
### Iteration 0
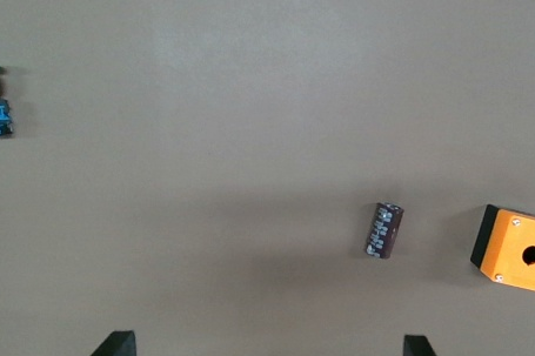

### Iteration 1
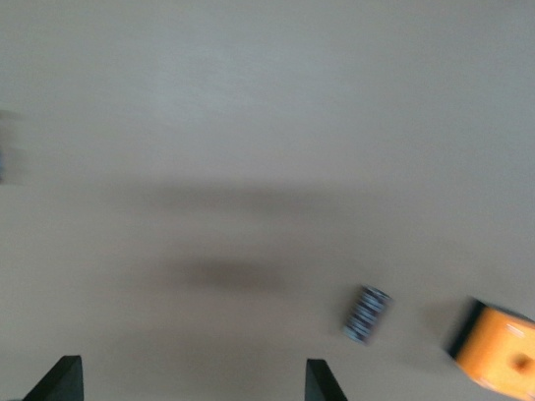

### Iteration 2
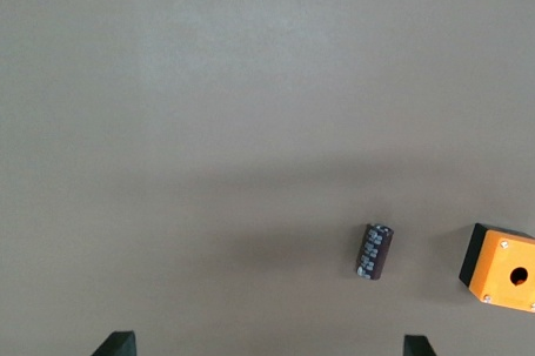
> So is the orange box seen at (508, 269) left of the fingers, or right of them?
Right.
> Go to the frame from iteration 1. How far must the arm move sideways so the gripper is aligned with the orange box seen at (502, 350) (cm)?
Right by 31.4cm.
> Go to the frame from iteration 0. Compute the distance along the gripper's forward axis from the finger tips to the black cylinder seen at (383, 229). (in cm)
Roughly 36.4cm.
